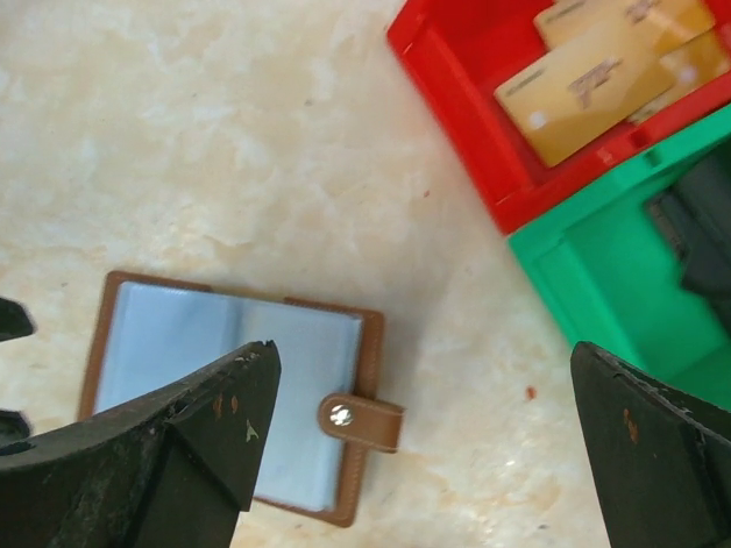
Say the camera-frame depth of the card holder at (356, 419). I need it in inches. 9.1 in.
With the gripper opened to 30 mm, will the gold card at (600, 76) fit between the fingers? Nope.
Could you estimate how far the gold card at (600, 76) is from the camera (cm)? It's about 27.6 cm away.
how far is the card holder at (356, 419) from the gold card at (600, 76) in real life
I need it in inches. About 8.7 in.
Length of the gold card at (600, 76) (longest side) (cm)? That's around 8.5 cm.
